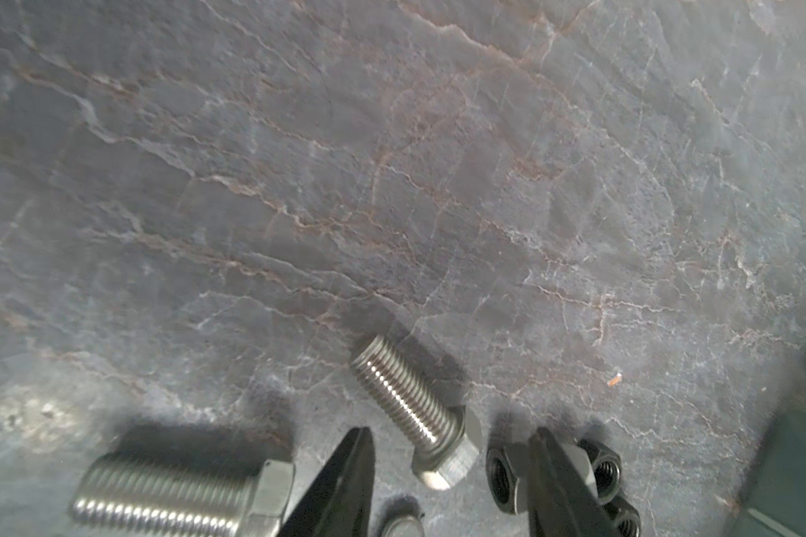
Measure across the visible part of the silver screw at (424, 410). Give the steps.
Physical size ≈ 5.4 cm
Edges: (379, 335), (464, 477)
Size in pixels = √((464 − 379)² + (477 − 335)²) = 165 px
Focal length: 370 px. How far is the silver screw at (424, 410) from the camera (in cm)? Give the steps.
Depth = focal length × physical size / size in pixels = 370 × 5.4 / 165 = 12.1 cm
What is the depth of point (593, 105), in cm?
16.5
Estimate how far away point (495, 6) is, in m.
0.14
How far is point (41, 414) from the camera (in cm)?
9.8
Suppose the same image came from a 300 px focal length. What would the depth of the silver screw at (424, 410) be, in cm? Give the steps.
Depth = focal length × physical size / size in pixels = 300 × 5.4 / 165 = 9.8 cm
